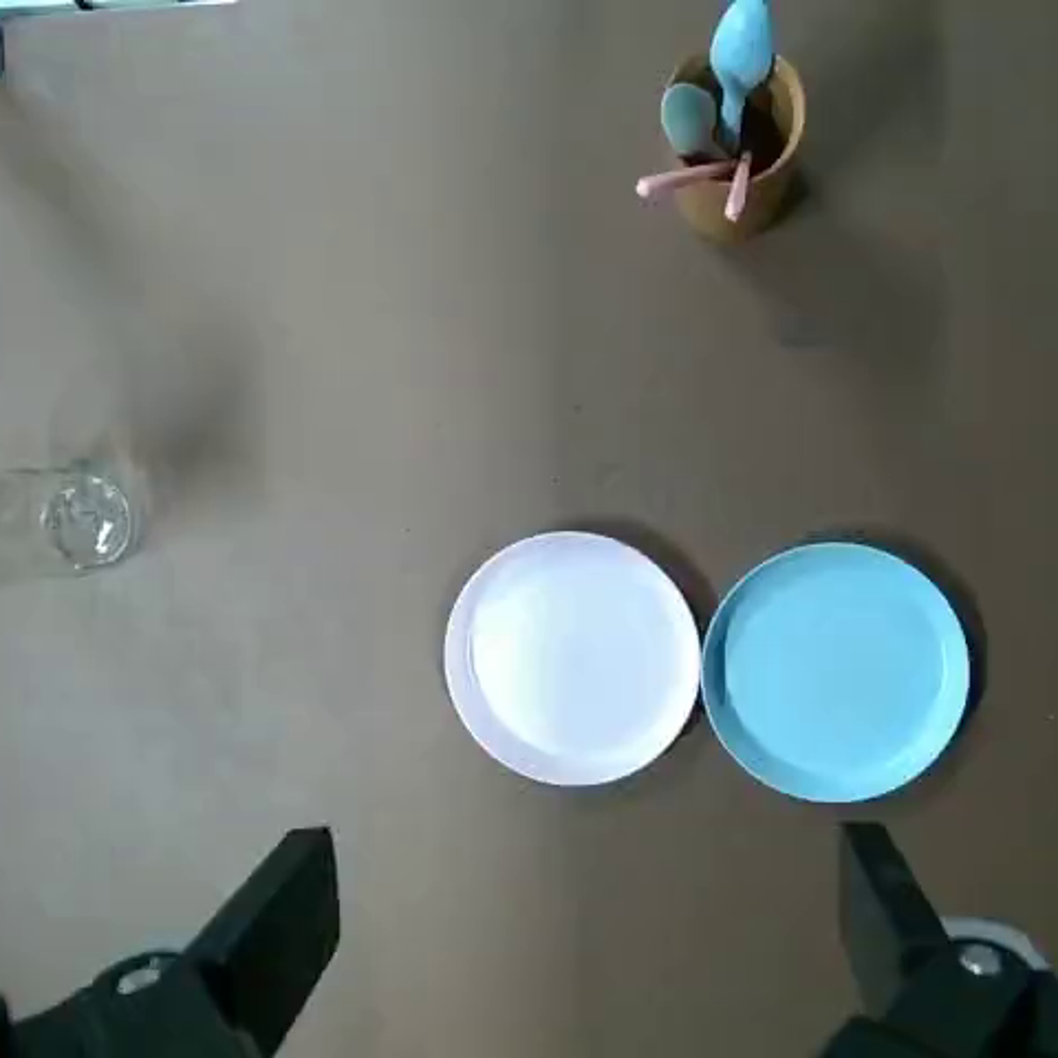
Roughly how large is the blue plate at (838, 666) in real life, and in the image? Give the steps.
Real size ≈ 18.2 cm
Endpoints: (704, 672), (968, 672)
Size in the image = 968 - 704 = 264 px
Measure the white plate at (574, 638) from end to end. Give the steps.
Real size ≈ 18.5 cm
Endpoints: (573, 532), (573, 785)
Size in the image = 785 - 532 = 253 px
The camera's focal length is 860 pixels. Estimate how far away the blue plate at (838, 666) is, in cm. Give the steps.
Depth = focal length × real size / size in the image = 860 × 18.2 / 264 = 59.3 cm
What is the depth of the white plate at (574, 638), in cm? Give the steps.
Depth = focal length × real size / size in the image = 860 × 18.5 / 253 = 62.9 cm
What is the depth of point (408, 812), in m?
0.649
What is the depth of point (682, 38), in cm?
57.6
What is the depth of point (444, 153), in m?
0.600
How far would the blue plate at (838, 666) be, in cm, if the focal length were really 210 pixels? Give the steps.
Depth = focal length × real size / size in the image = 210 × 18.2 / 264 = 14.5 cm
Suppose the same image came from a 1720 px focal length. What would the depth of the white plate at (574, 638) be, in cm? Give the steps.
Depth = focal length × real size / size in the image = 1720 × 18.5 / 253 = 125.8 cm
